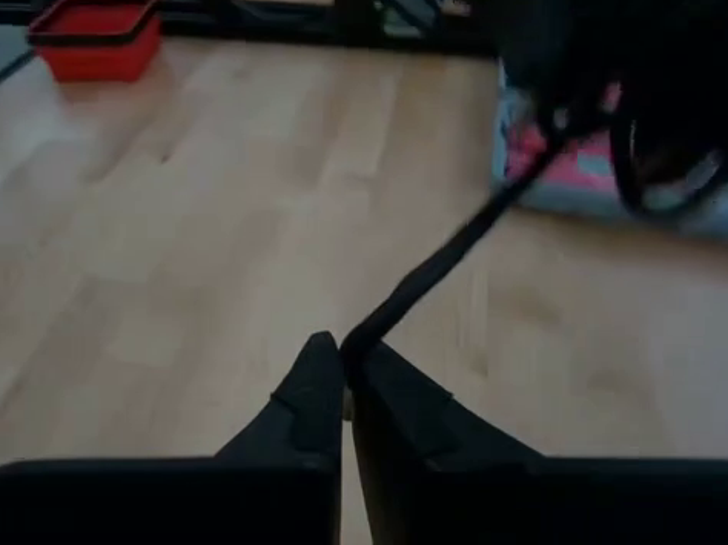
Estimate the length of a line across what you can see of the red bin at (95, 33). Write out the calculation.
Real size ≈ 12.7 cm
Edge pixels: (28, 36), (158, 36)
Size in the image = 158 − 28 = 130 px
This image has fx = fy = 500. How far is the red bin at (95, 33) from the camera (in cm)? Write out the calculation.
Distance = focal length × real size / size in the image = 500 × 12.7 / 130 = 48.8 cm
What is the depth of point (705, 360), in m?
0.271
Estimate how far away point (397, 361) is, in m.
0.090
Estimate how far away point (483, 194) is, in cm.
37.1
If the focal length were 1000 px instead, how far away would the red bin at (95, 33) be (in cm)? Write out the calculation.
Distance = focal length × real size / size in the image = 1000 × 12.7 / 130 = 97.7 cm
